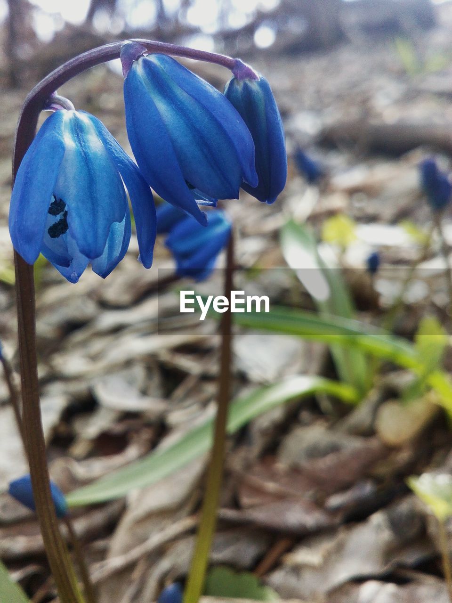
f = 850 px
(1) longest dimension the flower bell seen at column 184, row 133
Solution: 1.7 centimeters
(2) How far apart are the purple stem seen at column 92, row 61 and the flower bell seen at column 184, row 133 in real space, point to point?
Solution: 1.1 centimeters
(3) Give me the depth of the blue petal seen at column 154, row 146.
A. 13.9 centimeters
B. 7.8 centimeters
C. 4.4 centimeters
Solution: B
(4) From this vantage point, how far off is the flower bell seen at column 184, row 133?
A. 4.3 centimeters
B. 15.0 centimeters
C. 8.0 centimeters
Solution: C
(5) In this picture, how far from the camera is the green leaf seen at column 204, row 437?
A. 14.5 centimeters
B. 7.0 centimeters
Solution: A
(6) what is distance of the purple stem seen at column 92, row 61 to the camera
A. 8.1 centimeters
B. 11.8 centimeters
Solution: A
